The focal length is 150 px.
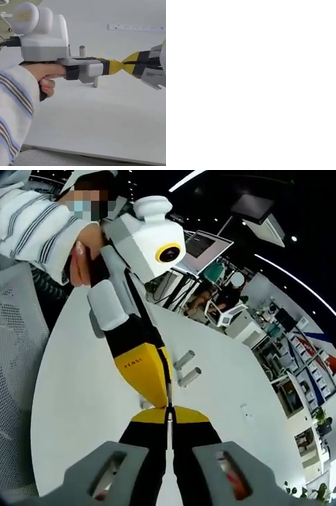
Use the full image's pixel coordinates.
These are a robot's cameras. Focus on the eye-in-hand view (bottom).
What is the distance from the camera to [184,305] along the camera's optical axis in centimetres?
239.6

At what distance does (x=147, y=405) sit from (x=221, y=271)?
185.3cm

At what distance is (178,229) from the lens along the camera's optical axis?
0.11 m

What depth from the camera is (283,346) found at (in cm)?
405.3

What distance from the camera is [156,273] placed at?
156mm

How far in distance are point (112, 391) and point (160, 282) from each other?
238.1cm

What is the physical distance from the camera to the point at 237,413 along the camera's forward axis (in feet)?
1.31

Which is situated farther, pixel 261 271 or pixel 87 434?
pixel 261 271

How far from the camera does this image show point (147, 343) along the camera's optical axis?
98 mm

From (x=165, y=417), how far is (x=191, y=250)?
2.676 ft

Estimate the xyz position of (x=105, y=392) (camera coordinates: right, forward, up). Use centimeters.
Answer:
(-11.1, 23.5, -9.8)

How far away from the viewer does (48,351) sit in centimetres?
21.2

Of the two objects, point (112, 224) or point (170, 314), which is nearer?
point (112, 224)

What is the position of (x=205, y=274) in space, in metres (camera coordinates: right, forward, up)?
(0.491, 1.771, 0.825)

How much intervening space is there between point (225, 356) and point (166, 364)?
580mm

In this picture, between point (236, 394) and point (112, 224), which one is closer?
point (112, 224)

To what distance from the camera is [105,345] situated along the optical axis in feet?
1.02

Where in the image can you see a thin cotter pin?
[169, 395]
